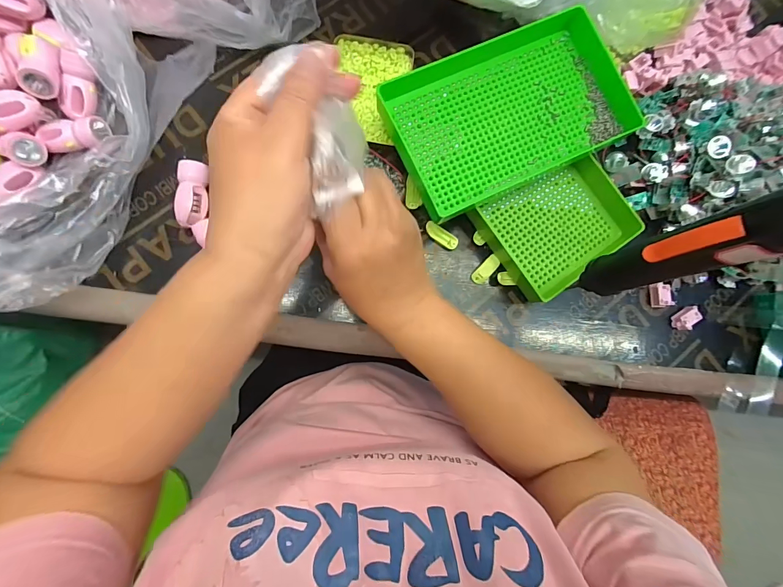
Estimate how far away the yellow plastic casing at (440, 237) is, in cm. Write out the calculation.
Endpoints: (425, 225), (457, 247)
Actual size ~ 4.3 cm
Apparent size = sqrt((457 - 425)**2 + (247 - 225)**2) = 39 px
Focal length ~ 360 px
Distance from the camera = focal length * actual size / apparent size = 360 * 4.3 / 39 = 39.7 cm
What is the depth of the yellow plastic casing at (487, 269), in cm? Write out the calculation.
Endpoints: (497, 258), (474, 283)
Actual size ~ 3.9 cm
Apparent size = sqrt((497 - 474)**2 + (283 - 258)**2) = 34 px
Distance from the camera = focal length * actual size / apparent size = 360 * 3.9 / 34 = 41.3 cm
